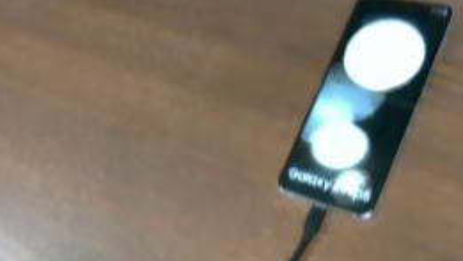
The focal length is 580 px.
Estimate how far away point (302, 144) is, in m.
0.415
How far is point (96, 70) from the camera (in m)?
0.513
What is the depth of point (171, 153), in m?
0.455
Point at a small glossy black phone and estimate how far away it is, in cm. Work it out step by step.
Location: (355, 125)
Edge pixels: (323, 81), (410, 117)
Size in the image = √((410 - 323)² + (117 - 81)²) = 94 px
Physical size ≈ 6.9 cm
Depth = focal length · physical size / size in the image = 580 · 6.9 / 94 = 42.6 cm
